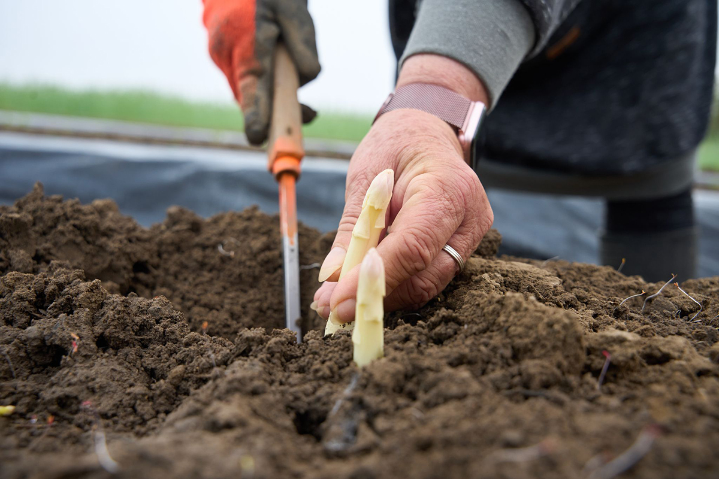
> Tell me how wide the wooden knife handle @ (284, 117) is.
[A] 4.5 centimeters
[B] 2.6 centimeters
B
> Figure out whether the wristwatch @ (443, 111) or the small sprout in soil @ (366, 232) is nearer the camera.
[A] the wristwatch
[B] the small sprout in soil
B
